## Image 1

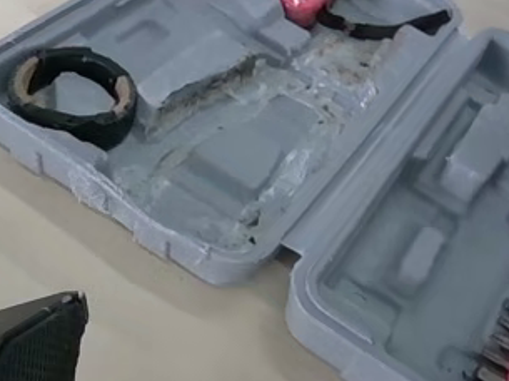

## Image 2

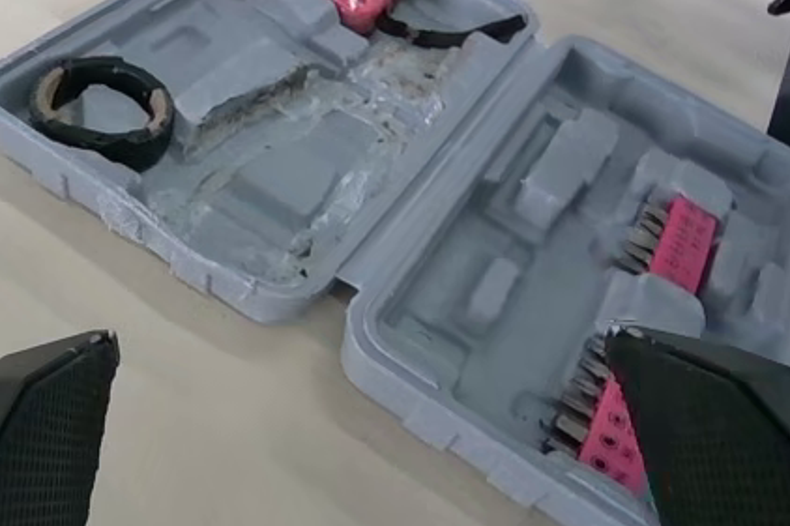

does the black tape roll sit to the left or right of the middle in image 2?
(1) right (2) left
2
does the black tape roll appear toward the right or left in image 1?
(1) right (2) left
2
